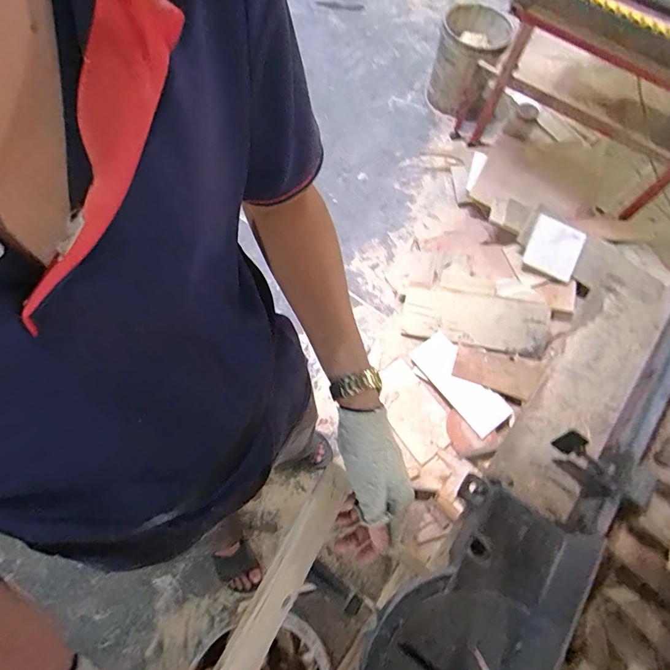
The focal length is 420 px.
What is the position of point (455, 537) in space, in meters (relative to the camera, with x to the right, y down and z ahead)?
(0.161, 0.270, 0.554)

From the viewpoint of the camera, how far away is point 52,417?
0.708ft

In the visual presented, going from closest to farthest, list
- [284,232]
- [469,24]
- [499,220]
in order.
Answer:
[284,232] → [499,220] → [469,24]

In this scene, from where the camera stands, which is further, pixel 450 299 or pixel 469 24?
pixel 469 24

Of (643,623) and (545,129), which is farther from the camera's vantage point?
(545,129)

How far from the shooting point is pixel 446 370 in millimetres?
1363

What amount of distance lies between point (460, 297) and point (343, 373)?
1.075 m

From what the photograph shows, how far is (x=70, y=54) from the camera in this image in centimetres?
15.3

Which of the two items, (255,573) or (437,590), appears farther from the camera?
(255,573)

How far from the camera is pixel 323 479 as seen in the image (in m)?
0.432

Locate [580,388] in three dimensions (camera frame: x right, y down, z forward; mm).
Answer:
(382, 83, 645)

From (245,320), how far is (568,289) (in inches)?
52.93

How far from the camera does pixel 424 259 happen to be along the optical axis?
4.839 feet

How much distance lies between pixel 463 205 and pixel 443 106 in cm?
53.0

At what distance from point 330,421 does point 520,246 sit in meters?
0.893

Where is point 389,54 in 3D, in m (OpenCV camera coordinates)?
(0.255, -1.314, 1.949)

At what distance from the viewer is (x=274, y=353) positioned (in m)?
0.432

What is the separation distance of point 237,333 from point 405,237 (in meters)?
1.335

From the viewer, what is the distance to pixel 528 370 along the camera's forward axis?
4.374 ft

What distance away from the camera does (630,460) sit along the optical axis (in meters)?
0.535

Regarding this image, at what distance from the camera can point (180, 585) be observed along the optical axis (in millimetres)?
1131

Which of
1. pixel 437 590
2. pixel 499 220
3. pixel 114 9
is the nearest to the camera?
pixel 114 9

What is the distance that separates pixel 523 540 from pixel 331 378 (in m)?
0.322
